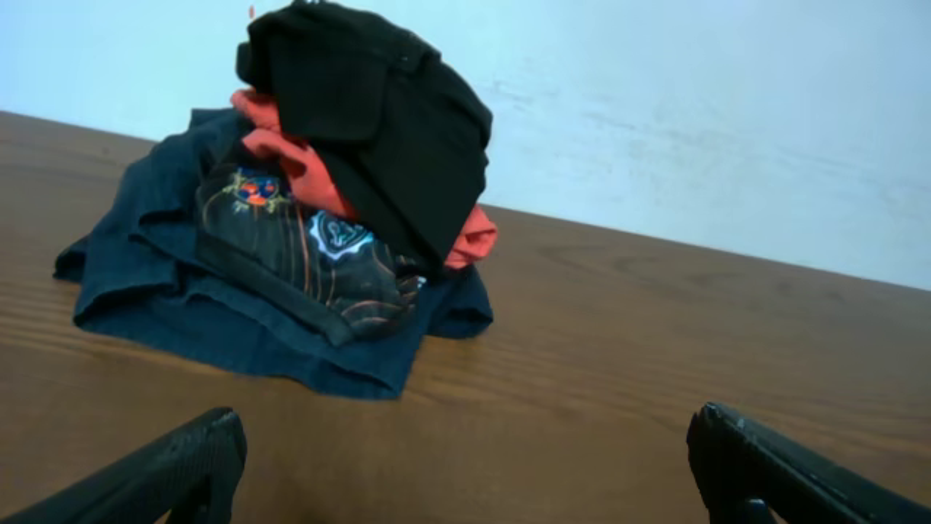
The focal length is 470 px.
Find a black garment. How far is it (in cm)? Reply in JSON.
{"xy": [393, 117], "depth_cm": 31.0}
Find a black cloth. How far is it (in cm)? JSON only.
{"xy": [156, 299], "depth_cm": 30.7}
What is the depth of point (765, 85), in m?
0.561
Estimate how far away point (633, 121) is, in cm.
57.6
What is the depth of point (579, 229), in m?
0.627
